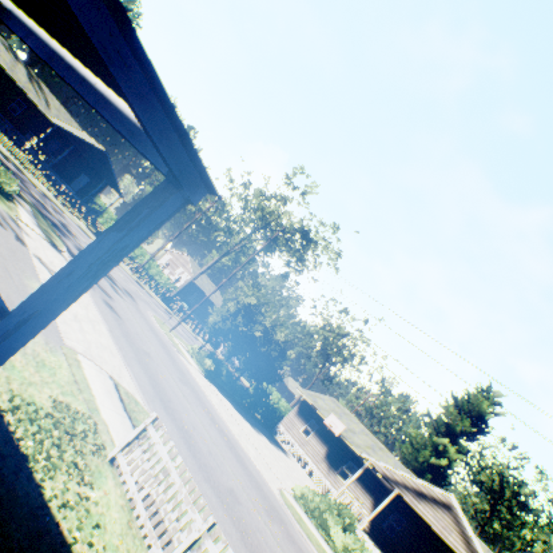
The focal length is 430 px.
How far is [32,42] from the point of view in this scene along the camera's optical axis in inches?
236

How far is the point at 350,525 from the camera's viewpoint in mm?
25489

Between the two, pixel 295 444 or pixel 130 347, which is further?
pixel 295 444

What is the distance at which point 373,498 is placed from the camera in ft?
106

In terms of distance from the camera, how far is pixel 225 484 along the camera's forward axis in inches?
537

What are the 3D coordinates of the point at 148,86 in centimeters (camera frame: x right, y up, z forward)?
(-97, 144, 327)

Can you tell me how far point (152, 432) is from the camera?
8.17 m

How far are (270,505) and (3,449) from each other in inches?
521

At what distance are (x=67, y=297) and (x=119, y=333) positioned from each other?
14354 millimetres

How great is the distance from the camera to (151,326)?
1044 inches

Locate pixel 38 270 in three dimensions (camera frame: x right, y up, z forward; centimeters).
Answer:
(-832, 19, 1445)

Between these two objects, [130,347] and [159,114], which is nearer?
[159,114]

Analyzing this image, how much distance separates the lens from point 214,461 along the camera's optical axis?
14.6 metres

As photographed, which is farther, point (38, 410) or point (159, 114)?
point (38, 410)

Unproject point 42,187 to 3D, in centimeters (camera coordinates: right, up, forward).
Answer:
(-1876, 704, 3350)

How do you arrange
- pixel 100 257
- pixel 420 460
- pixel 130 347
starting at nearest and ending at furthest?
pixel 100 257
pixel 130 347
pixel 420 460

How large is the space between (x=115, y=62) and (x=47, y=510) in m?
5.77

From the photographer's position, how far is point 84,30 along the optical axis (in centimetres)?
273

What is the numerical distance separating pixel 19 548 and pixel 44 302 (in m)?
3.12

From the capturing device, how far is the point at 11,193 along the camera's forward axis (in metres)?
19.2

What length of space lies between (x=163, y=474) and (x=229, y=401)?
23497 millimetres

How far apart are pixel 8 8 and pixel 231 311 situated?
2542 centimetres

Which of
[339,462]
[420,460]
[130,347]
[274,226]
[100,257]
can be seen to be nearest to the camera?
[100,257]
